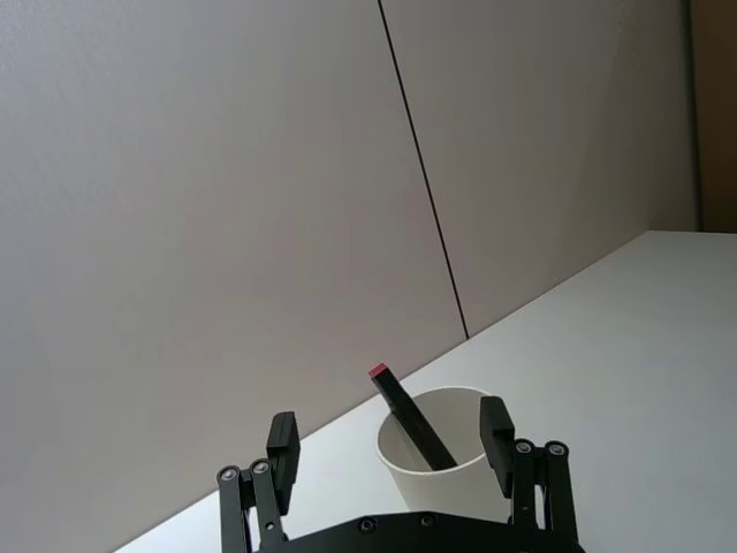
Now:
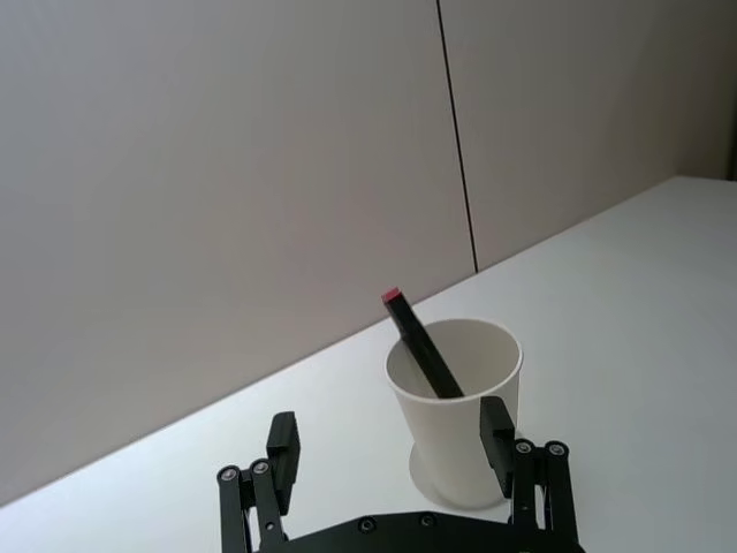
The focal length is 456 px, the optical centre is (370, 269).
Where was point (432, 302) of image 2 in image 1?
[421, 373]
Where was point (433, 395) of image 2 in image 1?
[428, 468]
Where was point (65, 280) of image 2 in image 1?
[56, 378]
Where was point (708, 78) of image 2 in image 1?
[658, 143]
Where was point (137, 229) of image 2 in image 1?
[129, 323]
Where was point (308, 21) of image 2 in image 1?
[286, 121]
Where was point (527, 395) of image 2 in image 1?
hidden
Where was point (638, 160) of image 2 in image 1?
[607, 220]
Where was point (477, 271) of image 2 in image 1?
[465, 338]
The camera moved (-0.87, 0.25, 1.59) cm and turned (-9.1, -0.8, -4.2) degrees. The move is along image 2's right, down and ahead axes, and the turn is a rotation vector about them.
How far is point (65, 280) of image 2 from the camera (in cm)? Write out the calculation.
Match in image 1: (56, 378)
Lens distortion: small
Without the rotation = (56, 378) rotated by (9.1, 0.8, 4.2) degrees = (67, 281)
Parallax in x = 67 − 65 = 2 px, too small to triangulate
Estimated depth ≈ 39.0 cm
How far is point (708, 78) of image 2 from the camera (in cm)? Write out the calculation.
Match in image 1: (658, 143)
Lens distortion: small
Without the rotation = (658, 143) rotated by (9.1, 0.8, 4.2) degrees = (695, 83)
Parallax in x = 695 − 708 = -13 px
Pixels from centre = 695 − 370 = 325 px
Depth = (focal length × move right − pixels from centre × move ahead) ÷ parallax = (456 × (-0.87) − 325 × 1.59) ÷ (-13) = (-396.72 − 516.75) ÷ (-13) = -913.47 ÷ (-13) = 70.3 cm
